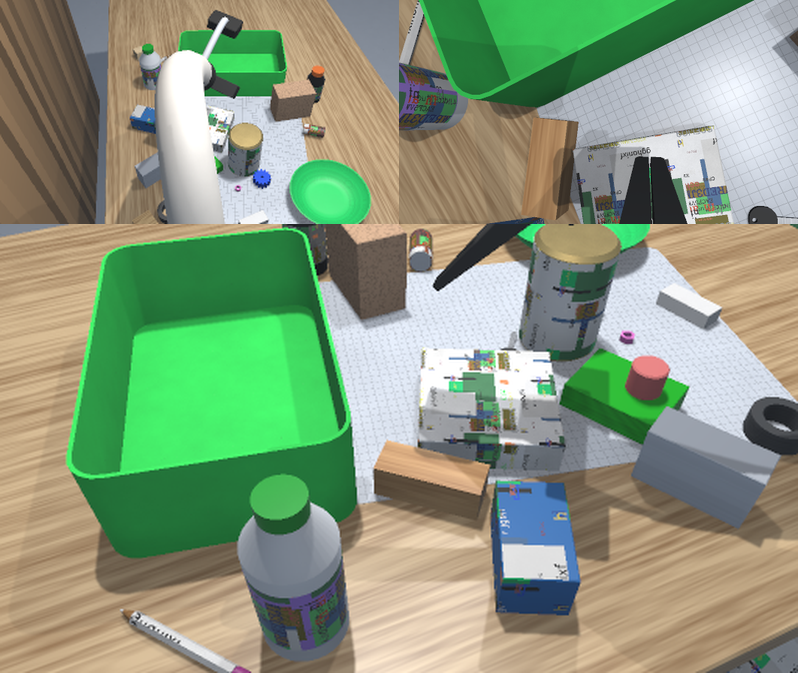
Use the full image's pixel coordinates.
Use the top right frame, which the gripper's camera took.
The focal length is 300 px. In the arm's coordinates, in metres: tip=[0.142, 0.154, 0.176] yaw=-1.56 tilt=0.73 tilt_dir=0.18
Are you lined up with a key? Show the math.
Key: pixel (772, 221)
Going straight down, the gripper lands at: (658, 147)
Gap right in the picture ≈ 0.091 m
Gap up in the picture ≈ -0.058 m
Picture right, in the arm's axes = (cos(yaw), sin(yaw)) = (cos(-1.56), sin(-1.56)) = (0.011, -1.000)
Picture up, in the arm's axes = (-sin(yaw), cos(yaw)) = (1.000, 0.011)
Move = gap right * picture right + gap up * picture up = 0.091 * (0.011, -1.000) + (-0.058) * (1.000, 0.011) = (-0.057, -0.092) m
Goal = tip + move = (0.142, 0.154) + (-0.057, -0.092) = (0.085, 0.062) m
Length of the move = sqrt((-0.057)^2 + (-0.092)^2) = 0.108 m
Lined up (within 0.02 m)? 0.108 >= 0.02, so no
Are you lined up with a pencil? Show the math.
Pencil: pixel (412, 35)
Going straight down, the gripper lands at: (658, 147)
Gap right in the picture ≈ -0.257 m
Gap up in the picture ≈ 0.103 m
Picture right, in the arm's axes = (cos(yaw), sin(yaw)) = (cos(-1.56), sin(-1.56)) = (0.011, -1.000)
Picture up, in the arm's axes = (-sin(yaw), cos(yaw)) = (1.000, 0.011)
Move = gap right * picture right + gap up * picture up = -0.257 * (0.011, -1.000) + 0.103 * (1.000, 0.011) = (0.100, 0.258) m
Goal = tip + move = (0.142, 0.154) + (0.100, 0.258) = (0.242, 0.412) m
Length of the move = sqrt(0.100^2 + 0.258^2) = 0.277 m
Lined up (within 0.02 m)? 0.277 >= 0.02, so no
